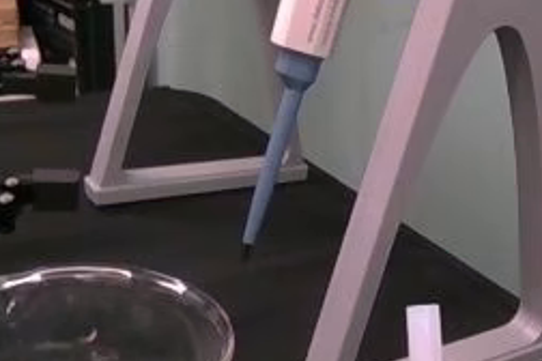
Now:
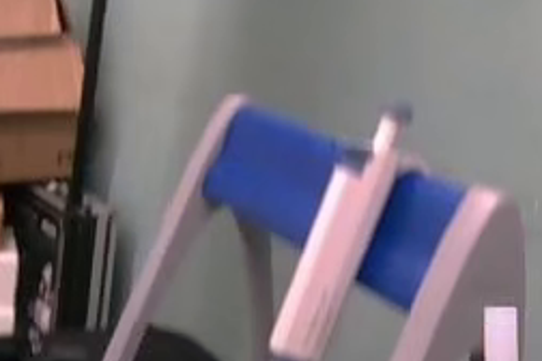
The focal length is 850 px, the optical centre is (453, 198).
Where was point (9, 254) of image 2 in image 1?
[30, 51]
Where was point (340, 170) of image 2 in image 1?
out of view
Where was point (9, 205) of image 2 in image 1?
[23, 2]
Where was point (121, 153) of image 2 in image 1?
out of view
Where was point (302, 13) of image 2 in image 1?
out of view
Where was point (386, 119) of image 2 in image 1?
out of view
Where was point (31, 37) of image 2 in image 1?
out of view
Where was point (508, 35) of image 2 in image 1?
out of view
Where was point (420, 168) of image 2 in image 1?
out of view
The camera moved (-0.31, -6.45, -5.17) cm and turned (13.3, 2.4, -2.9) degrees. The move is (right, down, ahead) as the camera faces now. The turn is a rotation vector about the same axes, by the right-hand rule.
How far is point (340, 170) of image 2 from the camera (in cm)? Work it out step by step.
In image 1: out of view, so can't triangulate
Estimated depth ≈ 44.7 cm
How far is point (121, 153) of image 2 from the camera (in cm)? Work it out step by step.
In image 1: out of view, so can't triangulate
Estimated depth ≈ 178.1 cm
